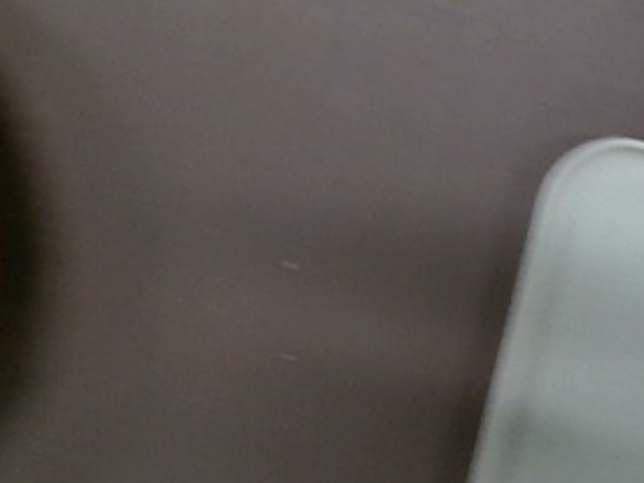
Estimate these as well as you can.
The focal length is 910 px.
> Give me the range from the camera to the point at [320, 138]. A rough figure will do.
16 in
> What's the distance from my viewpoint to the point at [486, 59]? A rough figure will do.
15 in
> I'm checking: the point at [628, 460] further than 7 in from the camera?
yes
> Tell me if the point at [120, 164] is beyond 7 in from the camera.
yes
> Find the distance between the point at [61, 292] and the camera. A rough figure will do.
17 in
